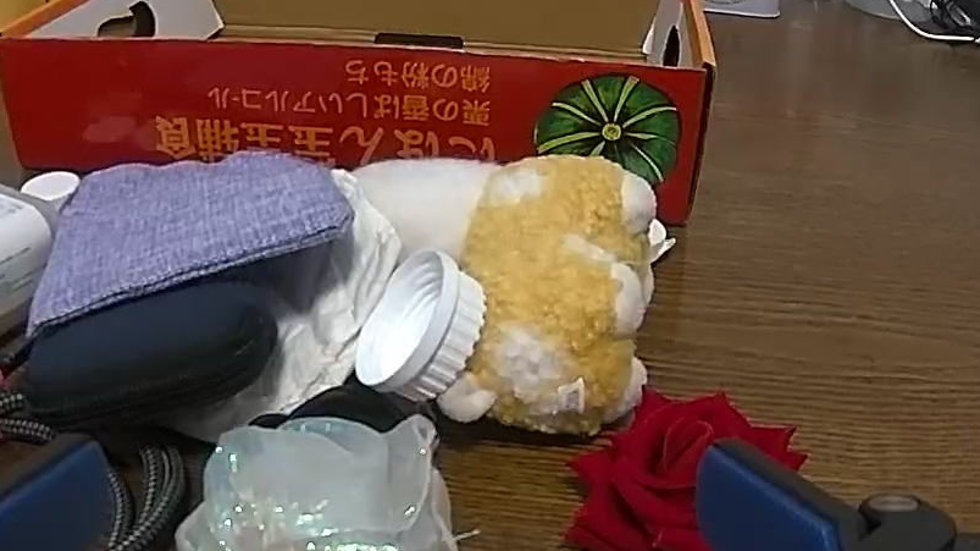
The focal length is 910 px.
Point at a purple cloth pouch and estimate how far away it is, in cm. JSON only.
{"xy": [190, 242], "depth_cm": 24.9}
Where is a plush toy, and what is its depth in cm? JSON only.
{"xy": [563, 291], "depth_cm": 23.6}
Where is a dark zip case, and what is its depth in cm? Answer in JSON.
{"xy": [148, 358], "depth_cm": 22.0}
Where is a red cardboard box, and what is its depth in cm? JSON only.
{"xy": [355, 114], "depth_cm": 37.2}
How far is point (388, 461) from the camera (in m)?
0.175
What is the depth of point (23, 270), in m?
0.297
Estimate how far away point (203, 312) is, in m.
0.232
